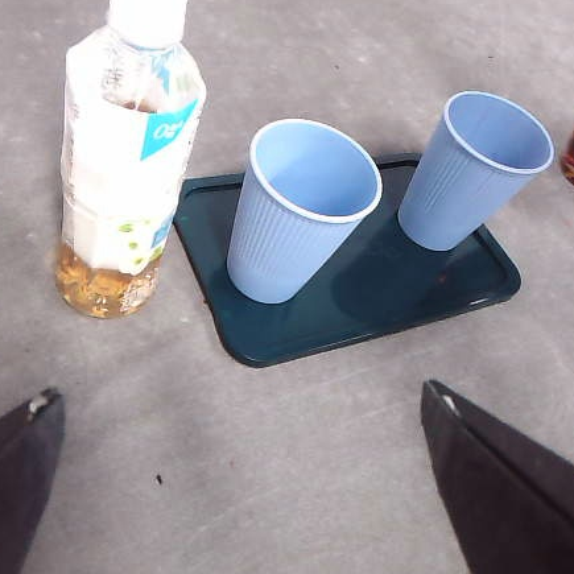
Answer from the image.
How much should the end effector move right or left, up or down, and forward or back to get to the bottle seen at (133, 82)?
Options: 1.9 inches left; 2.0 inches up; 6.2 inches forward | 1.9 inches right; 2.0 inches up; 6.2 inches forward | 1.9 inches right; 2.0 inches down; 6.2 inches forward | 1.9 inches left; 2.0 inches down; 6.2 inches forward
1.9 inches left; 2.0 inches up; 6.2 inches forward
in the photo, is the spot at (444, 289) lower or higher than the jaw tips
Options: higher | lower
higher
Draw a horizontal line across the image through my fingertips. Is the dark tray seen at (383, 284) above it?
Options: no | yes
yes
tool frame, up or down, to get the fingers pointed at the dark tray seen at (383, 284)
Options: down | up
down
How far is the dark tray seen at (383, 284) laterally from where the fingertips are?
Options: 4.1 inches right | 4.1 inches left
4.1 inches right
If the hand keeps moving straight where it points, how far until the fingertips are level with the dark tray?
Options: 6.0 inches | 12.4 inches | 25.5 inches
12.4 inches
